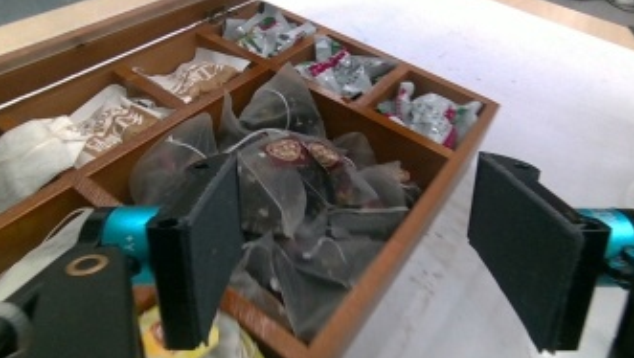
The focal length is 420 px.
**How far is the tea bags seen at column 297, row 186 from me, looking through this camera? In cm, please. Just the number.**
18.8

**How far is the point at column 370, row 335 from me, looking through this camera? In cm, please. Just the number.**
19.6

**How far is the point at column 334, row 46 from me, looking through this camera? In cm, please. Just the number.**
27.9

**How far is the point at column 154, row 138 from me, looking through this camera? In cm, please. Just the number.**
20.0

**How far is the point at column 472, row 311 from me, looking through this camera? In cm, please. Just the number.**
21.0

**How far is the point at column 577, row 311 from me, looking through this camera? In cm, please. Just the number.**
7.7

